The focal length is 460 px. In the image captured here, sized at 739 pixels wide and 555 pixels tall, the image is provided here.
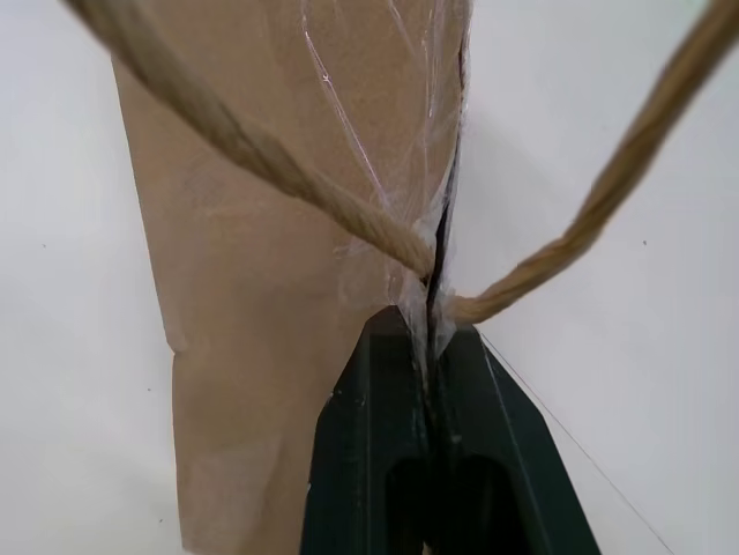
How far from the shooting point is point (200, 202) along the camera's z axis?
0.140m

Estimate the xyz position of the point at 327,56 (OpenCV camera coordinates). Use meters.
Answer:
(-0.010, -0.062, 0.127)

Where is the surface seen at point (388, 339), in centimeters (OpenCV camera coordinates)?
(0.4, 1.0, 7.3)

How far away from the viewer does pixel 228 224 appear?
136 mm

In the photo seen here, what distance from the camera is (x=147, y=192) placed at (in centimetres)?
14.8

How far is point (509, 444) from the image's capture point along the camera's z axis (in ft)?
0.201

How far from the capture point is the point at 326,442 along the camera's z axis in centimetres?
6.2

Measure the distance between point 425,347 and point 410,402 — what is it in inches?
0.40

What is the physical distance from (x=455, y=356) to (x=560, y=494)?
0.023 metres

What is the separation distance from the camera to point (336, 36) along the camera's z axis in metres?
0.126

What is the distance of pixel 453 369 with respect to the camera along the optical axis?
0.068m

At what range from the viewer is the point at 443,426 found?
6.3cm

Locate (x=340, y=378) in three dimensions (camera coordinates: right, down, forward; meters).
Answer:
(-0.003, 0.015, 0.070)

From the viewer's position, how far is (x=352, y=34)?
0.125 meters
